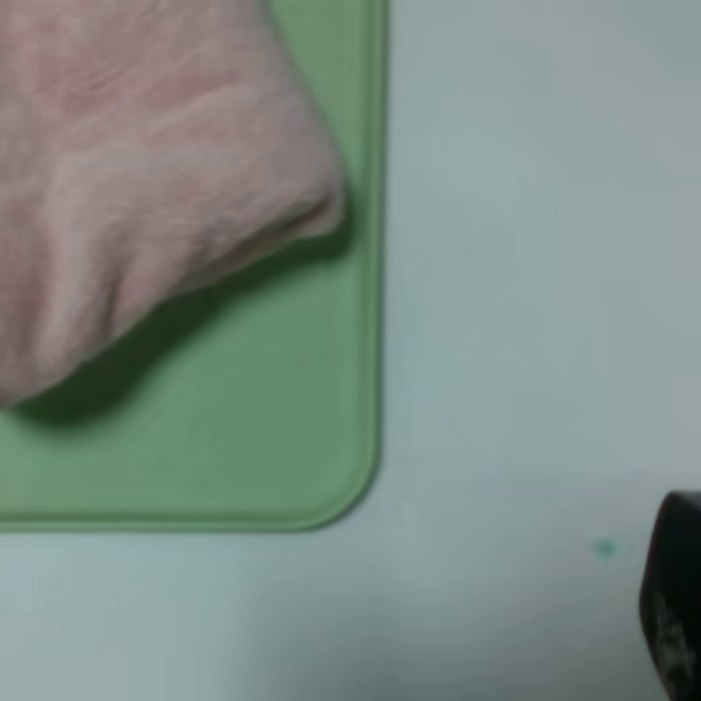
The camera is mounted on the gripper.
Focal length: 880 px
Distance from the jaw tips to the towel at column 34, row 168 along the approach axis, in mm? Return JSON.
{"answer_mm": 223}
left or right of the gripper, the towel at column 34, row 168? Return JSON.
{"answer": "left"}
